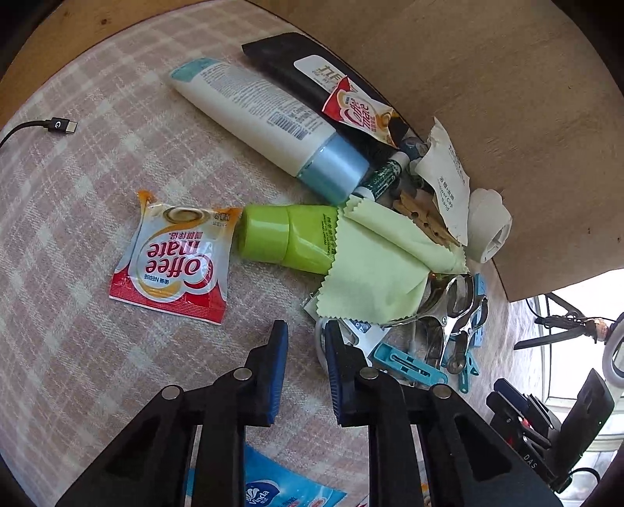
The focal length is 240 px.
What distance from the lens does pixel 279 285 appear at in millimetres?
114

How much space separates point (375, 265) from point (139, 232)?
0.11 metres

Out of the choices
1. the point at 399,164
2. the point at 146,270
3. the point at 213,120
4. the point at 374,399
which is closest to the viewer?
the point at 374,399

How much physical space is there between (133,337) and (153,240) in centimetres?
4.5

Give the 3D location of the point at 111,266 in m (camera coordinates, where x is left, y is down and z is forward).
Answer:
(0.088, 0.001, 0.081)

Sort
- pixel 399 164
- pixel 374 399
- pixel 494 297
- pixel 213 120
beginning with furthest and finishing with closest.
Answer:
pixel 494 297
pixel 399 164
pixel 213 120
pixel 374 399

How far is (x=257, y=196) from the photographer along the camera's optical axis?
0.11m

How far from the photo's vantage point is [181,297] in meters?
0.09

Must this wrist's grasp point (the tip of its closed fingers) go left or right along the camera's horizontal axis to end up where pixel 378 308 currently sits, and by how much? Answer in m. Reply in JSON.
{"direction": "right", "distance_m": 0.036}

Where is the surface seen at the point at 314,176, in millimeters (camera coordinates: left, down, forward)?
(-3, -42, 110)

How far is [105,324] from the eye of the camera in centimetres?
7.7

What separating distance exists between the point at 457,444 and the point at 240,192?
0.425 feet

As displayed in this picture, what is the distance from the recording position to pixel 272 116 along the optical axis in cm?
9.9

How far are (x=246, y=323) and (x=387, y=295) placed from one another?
0.07m

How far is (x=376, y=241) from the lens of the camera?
0.12 metres

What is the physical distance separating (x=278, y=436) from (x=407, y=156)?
0.20m

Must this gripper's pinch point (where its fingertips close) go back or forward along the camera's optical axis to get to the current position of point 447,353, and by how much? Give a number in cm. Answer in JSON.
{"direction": "forward", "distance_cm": 2.6}

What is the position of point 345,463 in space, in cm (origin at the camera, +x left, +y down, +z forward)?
(-2.5, 13.1, 11.6)

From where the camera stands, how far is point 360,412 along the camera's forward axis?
2.44 inches

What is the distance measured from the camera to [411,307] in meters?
0.13

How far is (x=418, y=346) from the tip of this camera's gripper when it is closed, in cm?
7.7

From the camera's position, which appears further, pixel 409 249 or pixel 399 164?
pixel 399 164

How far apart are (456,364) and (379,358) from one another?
9.3cm

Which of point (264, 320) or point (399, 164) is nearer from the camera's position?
point (264, 320)

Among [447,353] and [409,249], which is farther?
[447,353]

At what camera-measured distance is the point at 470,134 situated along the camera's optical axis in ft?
0.58

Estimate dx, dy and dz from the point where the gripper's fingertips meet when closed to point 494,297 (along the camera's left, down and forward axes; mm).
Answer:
(-213, 3, 81)
